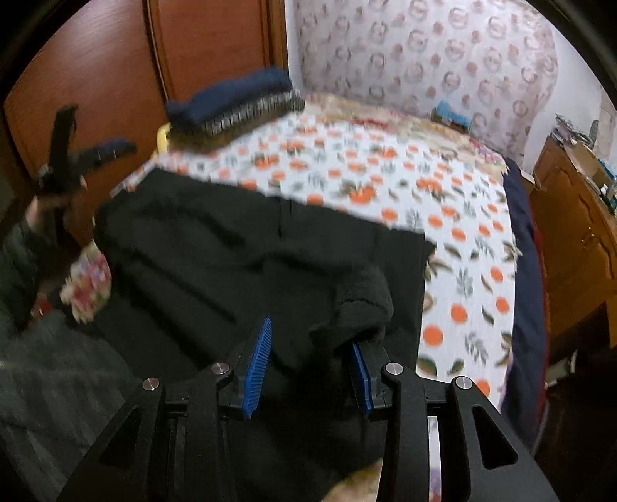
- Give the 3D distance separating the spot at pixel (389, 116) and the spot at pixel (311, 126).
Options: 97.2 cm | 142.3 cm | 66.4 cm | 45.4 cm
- 97.2 cm
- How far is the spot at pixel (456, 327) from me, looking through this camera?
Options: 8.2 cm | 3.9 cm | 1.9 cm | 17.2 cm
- 17.2 cm
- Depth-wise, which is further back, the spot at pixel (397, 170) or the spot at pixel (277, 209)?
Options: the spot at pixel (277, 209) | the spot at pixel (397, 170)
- the spot at pixel (397, 170)
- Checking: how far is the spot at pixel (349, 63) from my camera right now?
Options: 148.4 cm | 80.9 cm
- 148.4 cm
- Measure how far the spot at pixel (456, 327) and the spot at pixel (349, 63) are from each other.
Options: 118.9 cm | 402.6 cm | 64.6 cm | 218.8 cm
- 218.8 cm
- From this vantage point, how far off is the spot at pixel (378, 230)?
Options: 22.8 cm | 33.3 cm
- 22.8 cm
